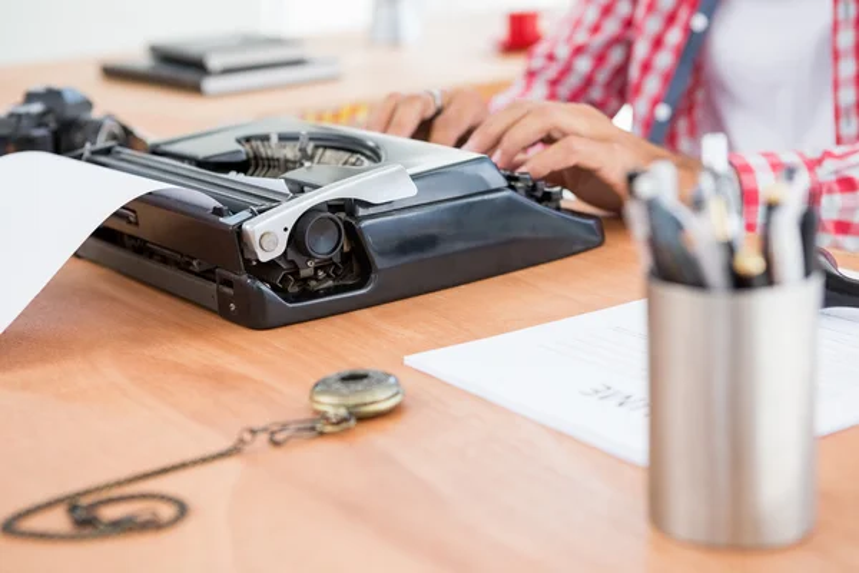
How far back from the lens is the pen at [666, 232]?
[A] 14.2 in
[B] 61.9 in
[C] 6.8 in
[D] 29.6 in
[D]
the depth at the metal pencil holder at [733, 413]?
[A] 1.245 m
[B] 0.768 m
[B]
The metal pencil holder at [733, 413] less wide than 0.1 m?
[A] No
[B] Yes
[B]
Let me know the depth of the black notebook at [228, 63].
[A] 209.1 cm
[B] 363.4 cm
[A]
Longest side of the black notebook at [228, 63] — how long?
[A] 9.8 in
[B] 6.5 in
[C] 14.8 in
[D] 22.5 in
[A]
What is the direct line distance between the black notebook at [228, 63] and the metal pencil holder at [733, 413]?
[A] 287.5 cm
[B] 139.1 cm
[B]
